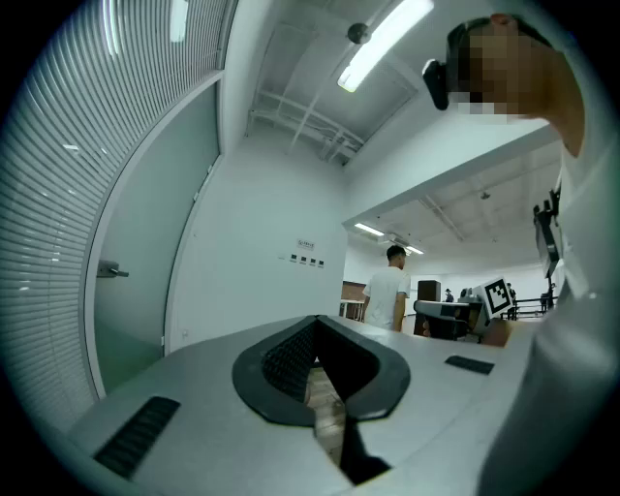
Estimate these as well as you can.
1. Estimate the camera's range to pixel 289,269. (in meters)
1.748 m
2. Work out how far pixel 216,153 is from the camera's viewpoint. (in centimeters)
122.3 cm
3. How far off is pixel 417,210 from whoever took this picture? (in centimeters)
336.9 cm
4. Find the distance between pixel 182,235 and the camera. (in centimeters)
105.9 cm
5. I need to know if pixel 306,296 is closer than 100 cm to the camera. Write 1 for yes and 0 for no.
0
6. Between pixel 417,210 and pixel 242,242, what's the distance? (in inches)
163.0 in
